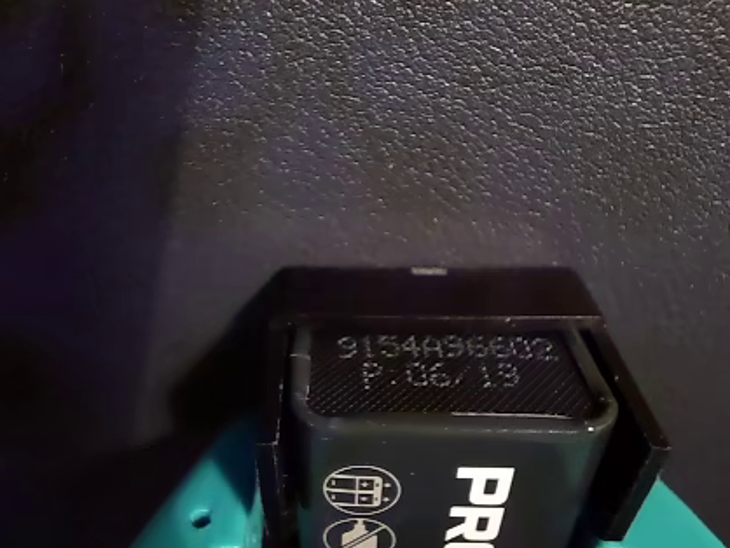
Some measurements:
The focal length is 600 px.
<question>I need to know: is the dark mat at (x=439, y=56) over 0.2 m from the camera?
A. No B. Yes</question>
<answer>A</answer>
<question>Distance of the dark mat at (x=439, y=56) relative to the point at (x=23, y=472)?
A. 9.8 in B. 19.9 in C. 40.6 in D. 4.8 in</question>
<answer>D</answer>
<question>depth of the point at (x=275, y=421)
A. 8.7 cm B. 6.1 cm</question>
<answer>A</answer>
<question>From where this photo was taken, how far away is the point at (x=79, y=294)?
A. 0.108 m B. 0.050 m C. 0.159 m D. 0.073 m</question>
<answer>A</answer>
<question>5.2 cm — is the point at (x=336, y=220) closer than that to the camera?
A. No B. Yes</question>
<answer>A</answer>
